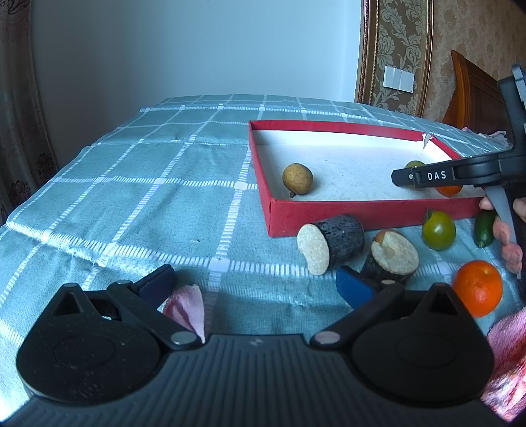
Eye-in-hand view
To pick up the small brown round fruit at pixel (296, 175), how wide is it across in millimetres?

about 26 mm

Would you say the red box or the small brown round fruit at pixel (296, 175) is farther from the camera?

the red box

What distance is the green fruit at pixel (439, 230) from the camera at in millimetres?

about 155 mm

